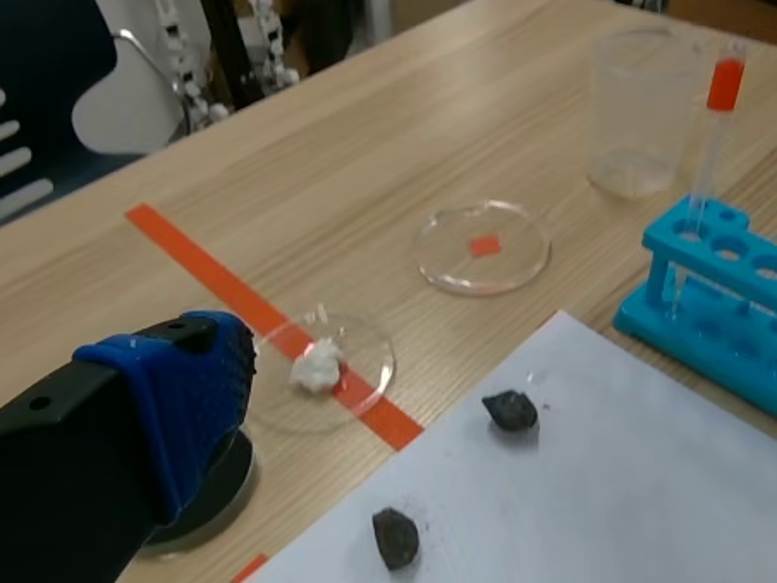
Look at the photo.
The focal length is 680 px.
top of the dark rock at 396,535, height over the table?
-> 2.0 cm
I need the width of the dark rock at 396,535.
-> 1.8 cm
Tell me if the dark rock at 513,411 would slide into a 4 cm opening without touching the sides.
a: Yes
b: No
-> a
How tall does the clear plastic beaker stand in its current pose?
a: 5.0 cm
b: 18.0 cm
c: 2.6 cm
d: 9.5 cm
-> d
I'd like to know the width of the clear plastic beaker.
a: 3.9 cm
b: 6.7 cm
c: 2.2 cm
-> b
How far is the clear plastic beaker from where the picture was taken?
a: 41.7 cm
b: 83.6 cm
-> a
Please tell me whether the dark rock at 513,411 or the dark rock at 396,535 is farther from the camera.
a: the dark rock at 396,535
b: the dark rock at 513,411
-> b
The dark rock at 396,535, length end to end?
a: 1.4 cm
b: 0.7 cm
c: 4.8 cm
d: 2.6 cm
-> d
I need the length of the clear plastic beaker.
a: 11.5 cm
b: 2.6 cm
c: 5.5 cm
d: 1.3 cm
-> a
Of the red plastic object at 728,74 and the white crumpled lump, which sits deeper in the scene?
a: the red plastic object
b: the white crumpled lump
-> b
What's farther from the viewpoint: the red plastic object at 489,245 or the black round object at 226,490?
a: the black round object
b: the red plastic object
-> b
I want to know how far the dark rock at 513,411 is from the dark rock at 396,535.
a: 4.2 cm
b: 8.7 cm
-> b
